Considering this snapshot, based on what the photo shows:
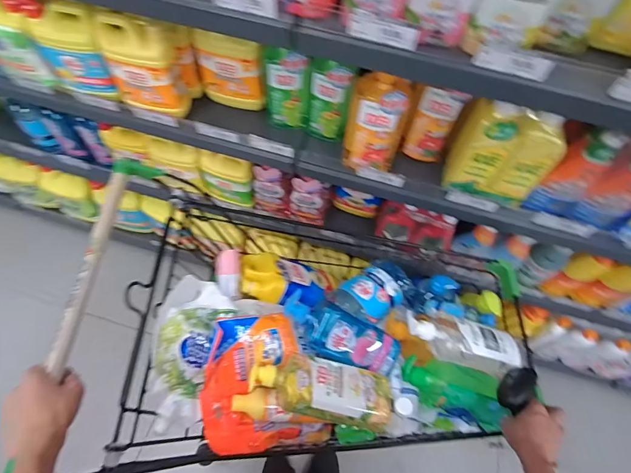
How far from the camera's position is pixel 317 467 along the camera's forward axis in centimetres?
126.4

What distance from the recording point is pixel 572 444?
1.905 metres

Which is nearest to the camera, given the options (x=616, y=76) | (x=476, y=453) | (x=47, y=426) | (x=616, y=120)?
(x=47, y=426)

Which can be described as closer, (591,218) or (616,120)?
(616,120)

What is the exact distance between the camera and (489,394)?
750 mm

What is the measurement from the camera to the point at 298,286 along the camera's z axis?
2.815 feet

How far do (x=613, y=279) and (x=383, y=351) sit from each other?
0.705 metres

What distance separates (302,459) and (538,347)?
3.210 ft

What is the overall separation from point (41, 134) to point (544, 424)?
5.012 feet

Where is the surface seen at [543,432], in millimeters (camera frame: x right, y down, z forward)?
(380, 328, 631)

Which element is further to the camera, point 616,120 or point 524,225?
point 524,225

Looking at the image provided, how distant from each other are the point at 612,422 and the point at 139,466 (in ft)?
7.113

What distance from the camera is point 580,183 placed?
2.524 ft

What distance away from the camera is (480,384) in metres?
0.758

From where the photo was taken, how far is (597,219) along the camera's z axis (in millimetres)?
814

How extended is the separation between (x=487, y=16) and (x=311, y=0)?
0.255 m

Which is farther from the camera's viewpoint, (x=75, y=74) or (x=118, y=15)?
(x=75, y=74)

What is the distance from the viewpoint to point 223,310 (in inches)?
28.99

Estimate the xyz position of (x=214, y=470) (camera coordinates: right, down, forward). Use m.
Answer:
(-0.376, 0.870, 1.402)

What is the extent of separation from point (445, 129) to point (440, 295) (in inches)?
15.24

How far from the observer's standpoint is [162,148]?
1.076 m

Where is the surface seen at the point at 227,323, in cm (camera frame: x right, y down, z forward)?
(-15.9, 15.9, 68.5)

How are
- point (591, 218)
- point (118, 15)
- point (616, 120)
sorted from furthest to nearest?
point (591, 218), point (118, 15), point (616, 120)
